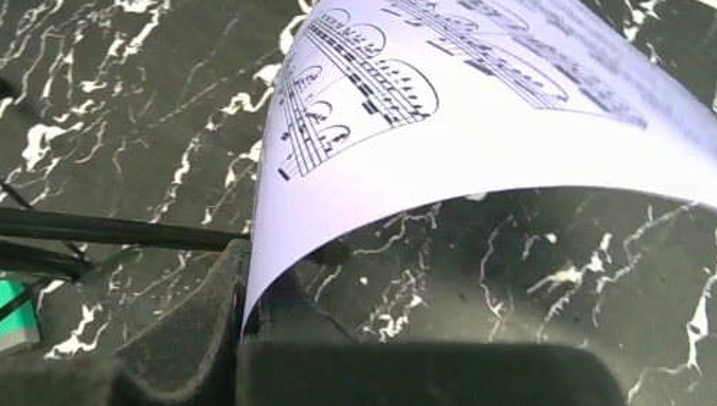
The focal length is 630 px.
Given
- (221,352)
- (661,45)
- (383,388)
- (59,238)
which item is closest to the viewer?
(383,388)

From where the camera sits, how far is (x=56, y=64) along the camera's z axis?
0.49 meters

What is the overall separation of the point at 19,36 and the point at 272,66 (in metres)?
0.23

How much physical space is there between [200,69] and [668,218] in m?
0.34

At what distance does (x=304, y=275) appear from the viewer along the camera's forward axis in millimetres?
438

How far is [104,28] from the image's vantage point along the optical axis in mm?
497

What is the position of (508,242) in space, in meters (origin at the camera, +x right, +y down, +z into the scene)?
(0.098, 0.026, 0.428)

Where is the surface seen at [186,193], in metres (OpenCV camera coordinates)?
(-0.130, -0.007, 0.459)

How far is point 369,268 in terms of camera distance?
434 mm

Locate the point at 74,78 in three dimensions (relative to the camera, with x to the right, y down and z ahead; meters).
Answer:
(-0.236, -0.103, 0.490)

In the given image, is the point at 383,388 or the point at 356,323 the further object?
the point at 356,323

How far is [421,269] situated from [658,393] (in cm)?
15.8

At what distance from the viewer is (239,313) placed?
0.318 feet

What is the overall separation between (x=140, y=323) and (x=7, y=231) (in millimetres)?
199

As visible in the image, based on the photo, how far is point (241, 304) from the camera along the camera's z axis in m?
0.10

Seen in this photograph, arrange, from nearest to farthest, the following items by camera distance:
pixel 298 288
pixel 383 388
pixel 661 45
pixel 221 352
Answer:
1. pixel 383 388
2. pixel 221 352
3. pixel 298 288
4. pixel 661 45

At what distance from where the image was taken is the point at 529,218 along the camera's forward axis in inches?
16.94

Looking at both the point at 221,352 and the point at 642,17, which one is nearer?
the point at 221,352

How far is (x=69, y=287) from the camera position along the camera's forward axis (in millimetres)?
454

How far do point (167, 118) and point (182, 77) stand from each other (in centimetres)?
3.6

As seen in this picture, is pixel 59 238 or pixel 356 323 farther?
pixel 356 323

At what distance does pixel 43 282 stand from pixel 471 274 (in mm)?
317

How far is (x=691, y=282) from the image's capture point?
413 mm
